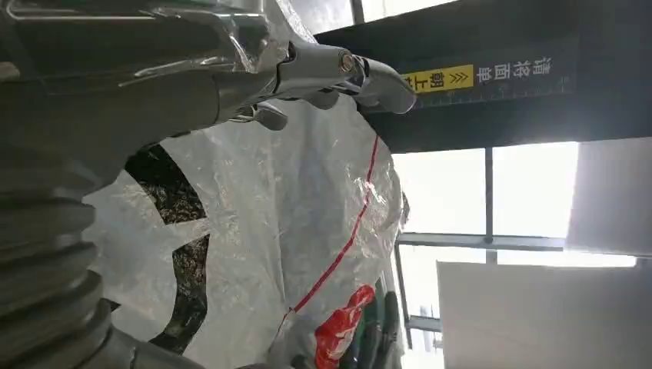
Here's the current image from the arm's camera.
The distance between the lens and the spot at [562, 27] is 0.231 metres.
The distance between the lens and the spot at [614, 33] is 0.225 metres.
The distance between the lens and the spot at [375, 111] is 0.293 metres.
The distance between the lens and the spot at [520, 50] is 0.244 metres.
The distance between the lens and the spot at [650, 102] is 0.235 metres.
